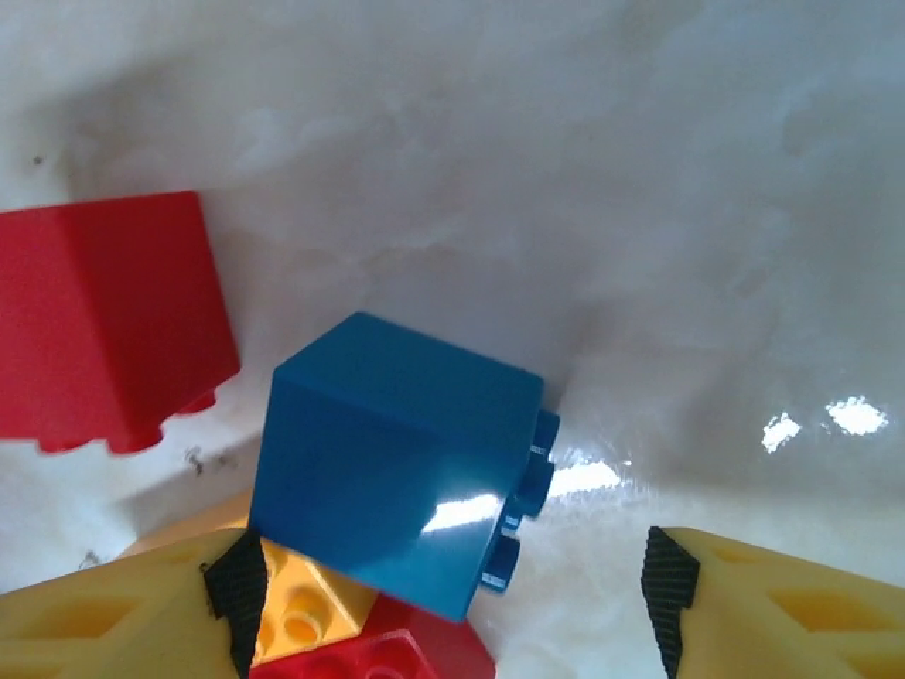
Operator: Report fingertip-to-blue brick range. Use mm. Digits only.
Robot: 24
